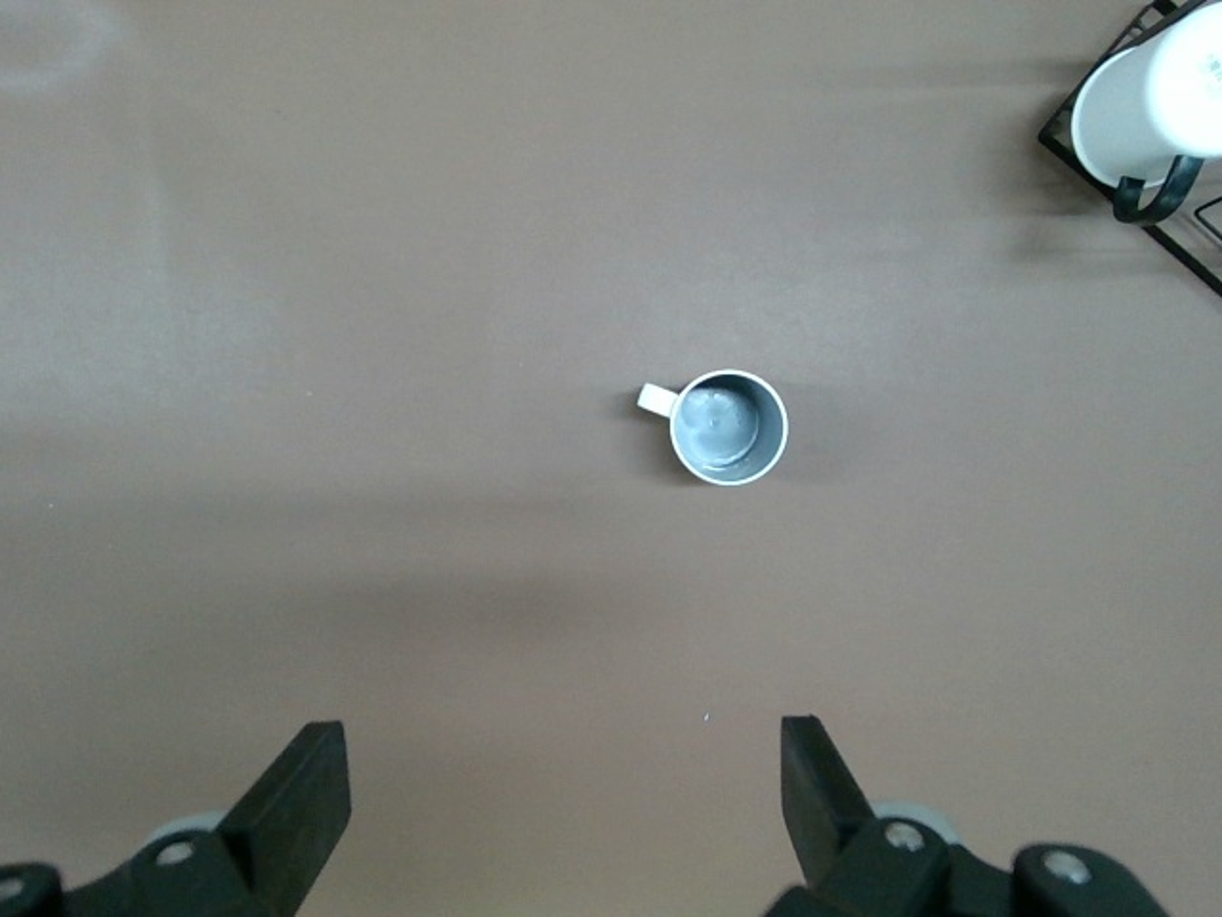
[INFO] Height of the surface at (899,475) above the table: 0.0cm
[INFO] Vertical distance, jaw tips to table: 46.1cm
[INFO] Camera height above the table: 61.7cm
